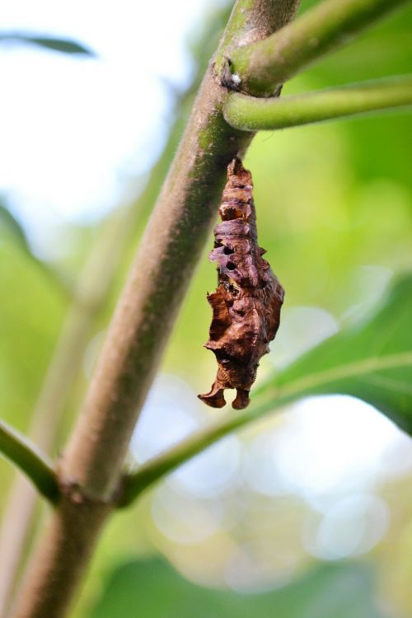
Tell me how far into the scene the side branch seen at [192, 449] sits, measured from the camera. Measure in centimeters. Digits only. 12
